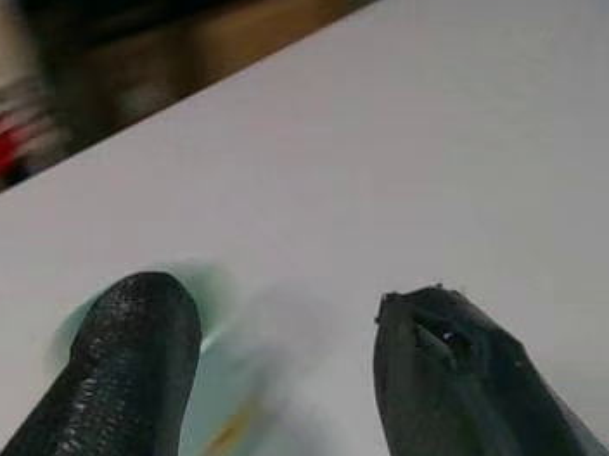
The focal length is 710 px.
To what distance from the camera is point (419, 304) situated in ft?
0.30

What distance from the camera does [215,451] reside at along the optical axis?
33.0cm

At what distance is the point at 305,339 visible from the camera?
0.38m

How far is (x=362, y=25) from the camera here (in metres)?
0.89

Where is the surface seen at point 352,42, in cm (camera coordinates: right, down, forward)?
(5.5, -22.1, 85.8)

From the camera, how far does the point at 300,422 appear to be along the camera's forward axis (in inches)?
13.24

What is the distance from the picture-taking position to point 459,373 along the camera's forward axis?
0.08m

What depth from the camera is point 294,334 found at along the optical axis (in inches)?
15.19

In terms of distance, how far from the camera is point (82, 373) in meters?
0.07

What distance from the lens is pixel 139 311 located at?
0.281 feet
